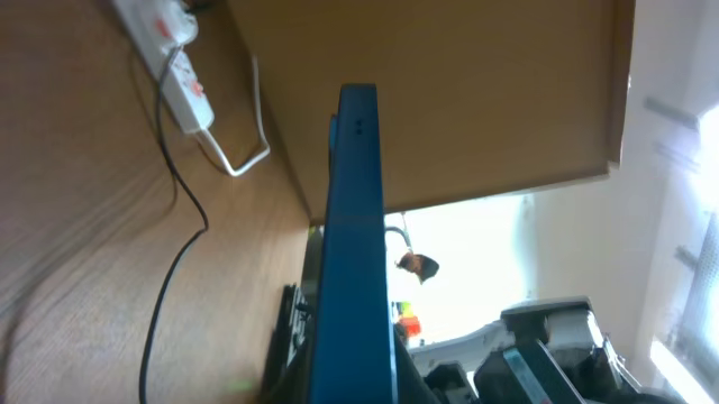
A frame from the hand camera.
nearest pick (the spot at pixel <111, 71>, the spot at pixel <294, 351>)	spot at pixel <294, 351>
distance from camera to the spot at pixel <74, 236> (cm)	27.9
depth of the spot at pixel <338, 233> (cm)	8.8
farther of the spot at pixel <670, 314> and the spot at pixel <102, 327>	spot at pixel <670, 314>
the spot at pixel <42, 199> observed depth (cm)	26.1
